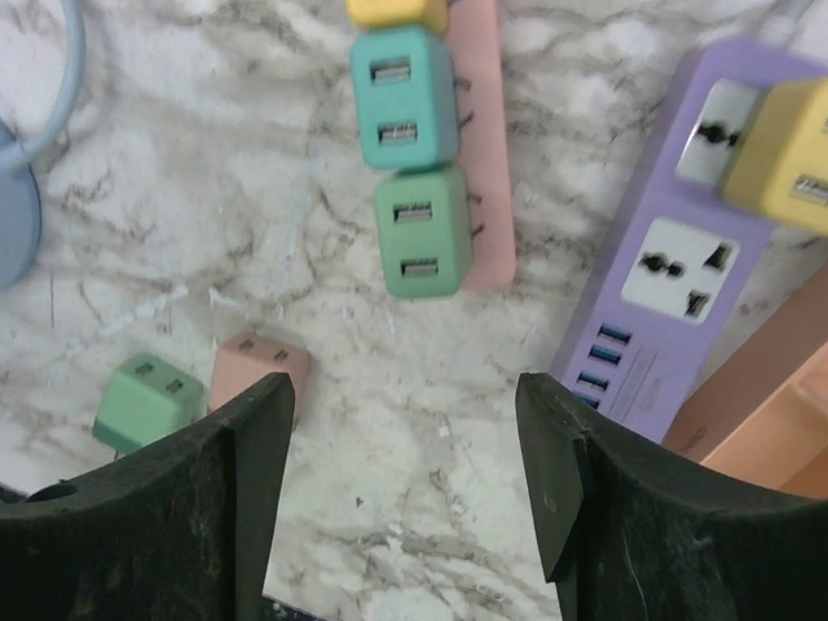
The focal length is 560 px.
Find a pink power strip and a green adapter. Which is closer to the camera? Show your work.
Pink power strip: pixel (471, 39), depth ≈ 20.2 cm
Green adapter: pixel (422, 203), depth ≈ 17.7 cm
Comparison: 17.7 < 20.2
Answer: green adapter
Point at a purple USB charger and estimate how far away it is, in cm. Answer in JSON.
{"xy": [635, 349], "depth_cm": 22.3}
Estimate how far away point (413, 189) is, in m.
0.176
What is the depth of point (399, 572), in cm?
31.5
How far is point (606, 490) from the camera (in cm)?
8.0
